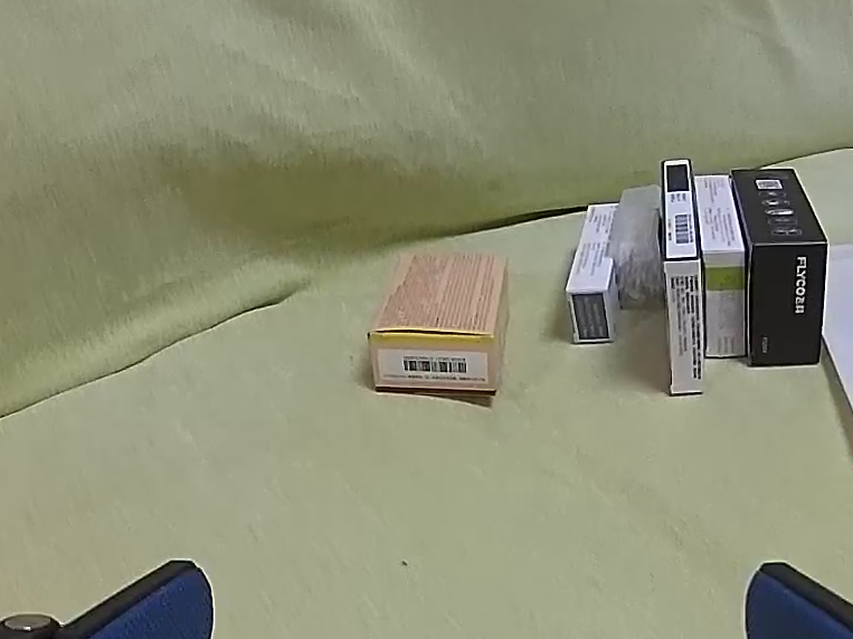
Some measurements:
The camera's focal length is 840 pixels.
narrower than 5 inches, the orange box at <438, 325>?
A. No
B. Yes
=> B
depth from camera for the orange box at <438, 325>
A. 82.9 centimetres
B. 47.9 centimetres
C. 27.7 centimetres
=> B
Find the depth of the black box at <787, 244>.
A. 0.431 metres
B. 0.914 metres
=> A
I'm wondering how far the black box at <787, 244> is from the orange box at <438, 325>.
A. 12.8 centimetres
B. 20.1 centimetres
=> B
